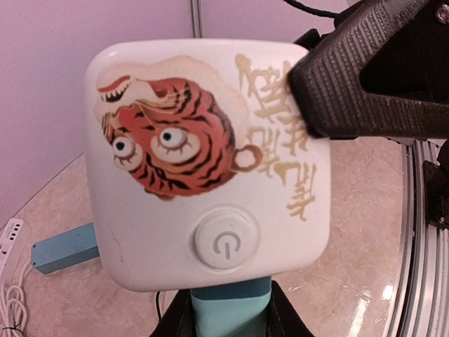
### Going 0.4 m along the direction the fingers point: short of the teal power strip located at (x=74, y=247) still?
A. Yes
B. No
B.

### Relative to the gripper, how far over to the left or right is the teal power strip located at (x=74, y=247)?
A. 0.241 m to the left
B. 0.241 m to the right
A.

